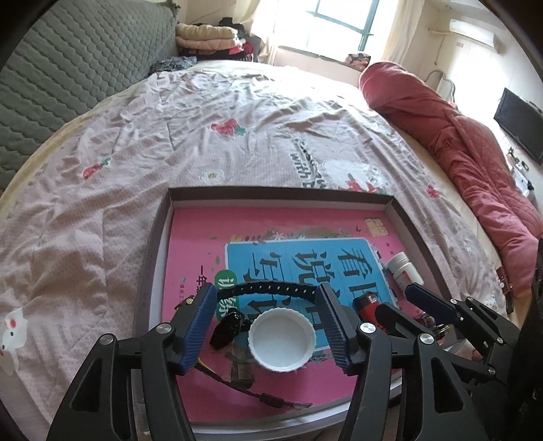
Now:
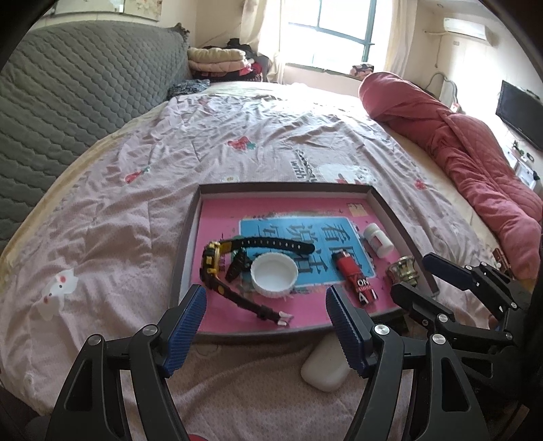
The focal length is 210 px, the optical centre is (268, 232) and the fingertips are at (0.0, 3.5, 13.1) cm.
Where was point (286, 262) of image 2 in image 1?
[298, 320]
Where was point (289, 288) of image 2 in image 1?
[303, 361]
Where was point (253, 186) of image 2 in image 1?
[245, 192]
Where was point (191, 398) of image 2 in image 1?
out of view
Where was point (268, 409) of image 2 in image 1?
out of view
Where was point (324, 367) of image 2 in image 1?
out of view
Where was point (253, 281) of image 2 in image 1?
[252, 350]
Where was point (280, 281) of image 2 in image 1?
[290, 350]
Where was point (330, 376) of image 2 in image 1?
out of view
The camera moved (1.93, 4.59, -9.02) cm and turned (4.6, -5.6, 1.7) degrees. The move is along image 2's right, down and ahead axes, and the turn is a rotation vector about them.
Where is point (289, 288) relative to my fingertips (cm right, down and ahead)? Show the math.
Same point in image 1: (303, 361)
Lens distortion: too large to triangulate
Depth ≈ 20.8 cm
Right of the camera ≈ 2.2 cm
Down from the camera ≈ 5.7 cm
From the fingertips = (right, down, depth) - fingertips = (2.2, 5.7, 20.8) - (0.0, 3.5, 13.1) = (2.2, 2.2, 7.7) cm
Is that point where the fingertips would close? no
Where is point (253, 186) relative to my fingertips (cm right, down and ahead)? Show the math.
Same point in image 1: (245, 192)
Lens distortion: small
Corrected for the turn = (245, 192) rotated by (-4.6, 5.6, -1.7) degrees = (265, 210)
Shift in y = 210 - 186 = 24 px
Pixels from centre = 210 - 232 = -22 px
Depth = (focal length × move down - pixels from centre × move ahead) / shift = (210 × 4.59 - (-22) × (-9.02)) / 24 = (963.9 - 198.44) / 24 = 765.46 / 24 = 31.9 cm
Right of the camera = (x - centre x) × depth / focal length = (253 - 268) × 31.9 / 210 = -2.3 cm
Down from the camera = (y - centre y) × depth / focal length = (186 - 232) × 31.9 / 210 = -7.0 cm
From the fingertips = (right, down, depth) - fingertips = (-2.3, -7.0, 31.9) - (0.0, 3.5, 13.1) = (-2.3, -10.5, 18.8) cm
Is that point where the fingertips would close? no
